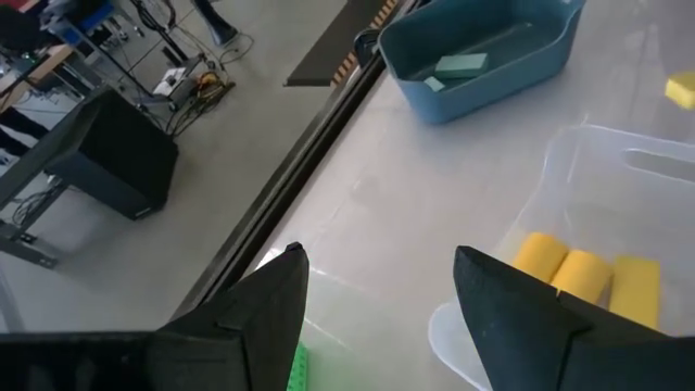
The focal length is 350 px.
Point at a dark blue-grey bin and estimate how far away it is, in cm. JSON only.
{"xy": [519, 30], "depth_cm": 45.5}
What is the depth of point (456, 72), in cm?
44.7
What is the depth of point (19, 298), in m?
2.439
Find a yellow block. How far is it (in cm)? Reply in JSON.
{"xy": [633, 304], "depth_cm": 23.2}
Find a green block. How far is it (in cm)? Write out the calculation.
Pixel: (462, 65)
Endpoints: (435, 67), (486, 65)
Size in pixels = √((486 − 435)² + (67 − 65)²) = 51 px
True size ≈ 6.5 cm
Distance = focal length × true size ÷ size in pixels = 350 × 6.5 ÷ 51 = 44.6 cm
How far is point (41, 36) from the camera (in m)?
2.306
